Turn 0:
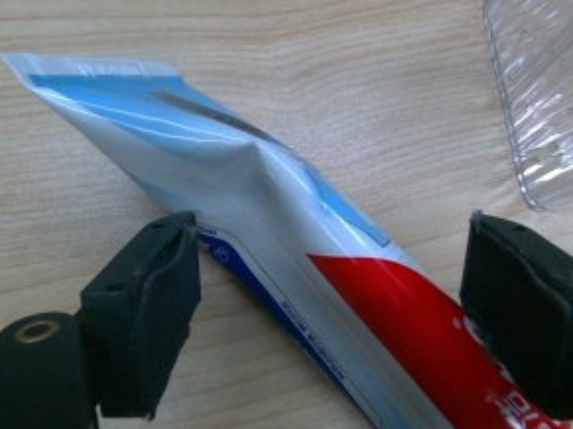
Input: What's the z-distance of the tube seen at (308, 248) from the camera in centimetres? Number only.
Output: 8.9
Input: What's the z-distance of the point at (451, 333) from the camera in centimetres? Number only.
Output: 8.4
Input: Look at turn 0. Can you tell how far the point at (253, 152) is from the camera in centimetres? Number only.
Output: 8.6
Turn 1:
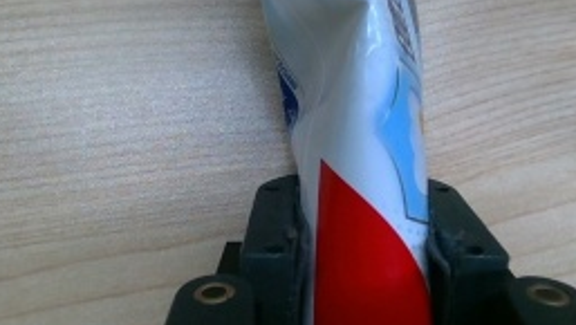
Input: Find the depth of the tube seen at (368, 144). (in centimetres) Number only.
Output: 7.7
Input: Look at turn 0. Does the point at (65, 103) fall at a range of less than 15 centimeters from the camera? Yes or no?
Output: yes
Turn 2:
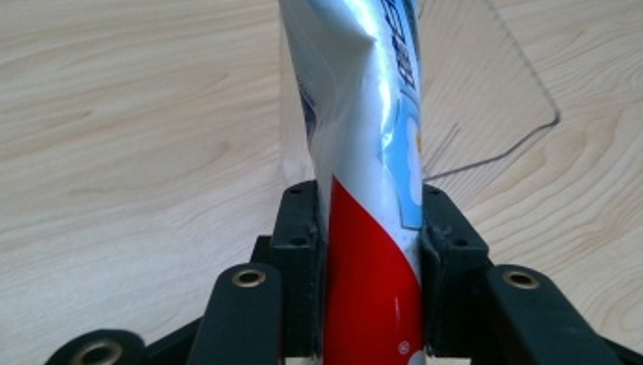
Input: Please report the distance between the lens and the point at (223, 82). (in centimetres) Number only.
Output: 30.1
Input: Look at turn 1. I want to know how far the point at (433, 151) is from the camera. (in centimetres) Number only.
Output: 12.1
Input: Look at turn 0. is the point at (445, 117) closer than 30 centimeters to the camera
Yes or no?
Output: yes
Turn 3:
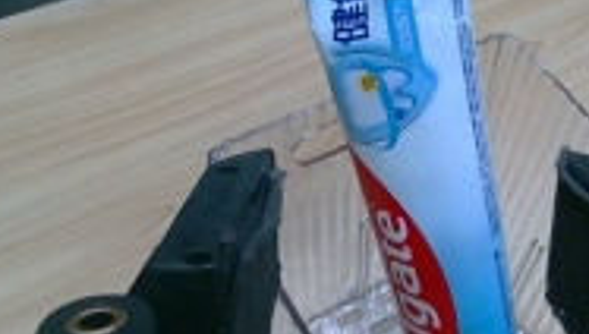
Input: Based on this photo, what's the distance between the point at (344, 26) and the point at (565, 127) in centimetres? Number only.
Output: 8.0
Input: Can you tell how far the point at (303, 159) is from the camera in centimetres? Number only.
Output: 21.0
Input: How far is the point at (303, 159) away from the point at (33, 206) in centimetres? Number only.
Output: 16.4
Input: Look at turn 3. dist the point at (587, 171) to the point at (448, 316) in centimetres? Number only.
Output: 12.2
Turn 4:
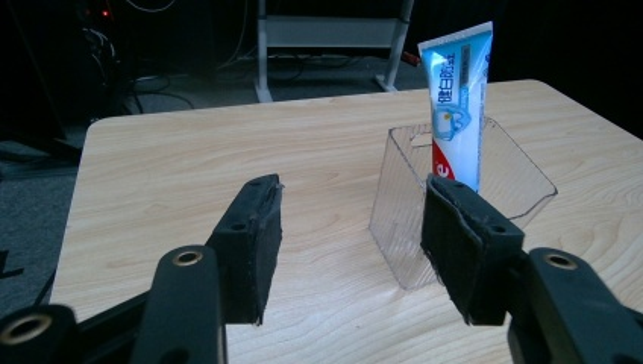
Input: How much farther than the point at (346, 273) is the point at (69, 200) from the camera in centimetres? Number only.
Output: 76.5
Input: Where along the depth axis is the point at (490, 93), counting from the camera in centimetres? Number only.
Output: 59.4
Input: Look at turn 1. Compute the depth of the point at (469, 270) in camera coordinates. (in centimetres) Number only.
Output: 7.3
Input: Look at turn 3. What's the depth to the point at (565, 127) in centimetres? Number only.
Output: 20.7
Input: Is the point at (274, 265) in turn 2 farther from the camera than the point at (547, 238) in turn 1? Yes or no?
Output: no
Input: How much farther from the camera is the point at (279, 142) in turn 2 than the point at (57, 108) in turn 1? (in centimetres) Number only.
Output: 16.3
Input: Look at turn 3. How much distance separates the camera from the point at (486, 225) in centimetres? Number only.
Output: 20.2
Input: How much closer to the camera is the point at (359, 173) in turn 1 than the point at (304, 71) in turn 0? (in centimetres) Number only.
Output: 6.3
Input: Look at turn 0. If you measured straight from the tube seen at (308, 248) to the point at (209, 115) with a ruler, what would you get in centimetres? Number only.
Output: 3.5
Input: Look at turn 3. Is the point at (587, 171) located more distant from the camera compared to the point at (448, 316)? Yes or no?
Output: no
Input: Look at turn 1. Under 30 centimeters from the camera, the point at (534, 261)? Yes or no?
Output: yes
